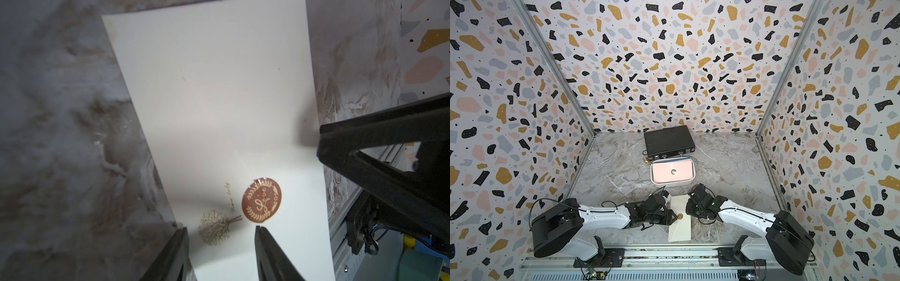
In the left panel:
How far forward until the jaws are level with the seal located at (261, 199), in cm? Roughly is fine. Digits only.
3
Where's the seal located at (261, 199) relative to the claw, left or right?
right
